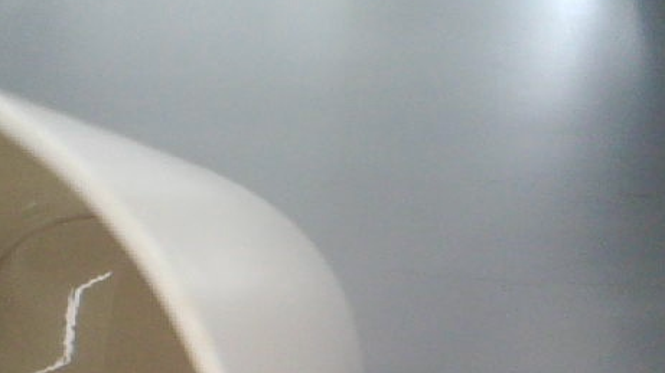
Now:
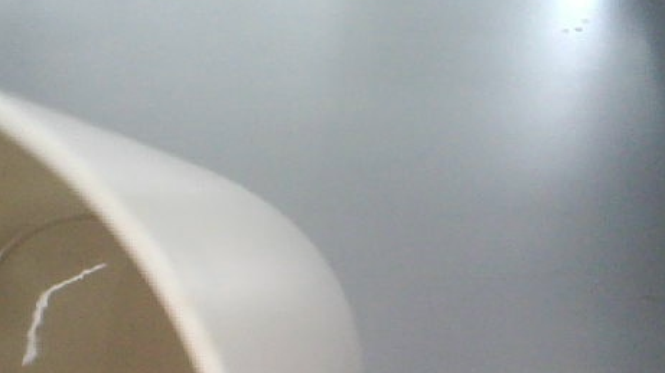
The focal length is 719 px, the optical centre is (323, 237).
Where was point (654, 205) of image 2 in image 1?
[631, 124]
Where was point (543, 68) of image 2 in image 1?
[536, 14]
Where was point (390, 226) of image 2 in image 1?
[395, 143]
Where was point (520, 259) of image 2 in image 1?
[510, 168]
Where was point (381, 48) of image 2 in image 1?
out of view
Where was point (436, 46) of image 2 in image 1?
out of view
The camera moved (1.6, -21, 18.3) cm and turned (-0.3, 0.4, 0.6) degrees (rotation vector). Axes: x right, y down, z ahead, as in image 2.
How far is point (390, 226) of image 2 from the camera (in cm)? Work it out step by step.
Match in image 1: (395, 143)
Lens distortion: small
Without the rotation = (395, 143) rotated by (0.3, -0.4, -0.6) degrees = (389, 139)
Disparity in y = 139 - 226 = -87 px
Pixels from centre = 139 - 237 = -98 px
Depth = (focal length * move down - pixels from centre * move ahead) / disparity = (719 * (-21) - (-98) * 18.3) / (-87) = (-15099 - (-1793.4)) / (-87) = -13305.6 / (-87) = 152.9 cm
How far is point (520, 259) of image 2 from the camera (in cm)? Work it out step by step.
Match in image 1: (510, 168)
Lens distortion: small
Without the rotation = (510, 168) rotated by (0.3, -0.4, -0.6) degrees = (504, 162)
Disparity in y = 162 - 259 = -97 px
Pixels from centre = 162 - 237 = -75 px
Depth = (focal length * move down - pixels from centre * move ahead) / disparity = (719 * (-21) - (-75) * 18.3) / (-97) = (-15099 - (-1372.5)) / (-97) = -13726.5 / (-97) = 141.5 cm
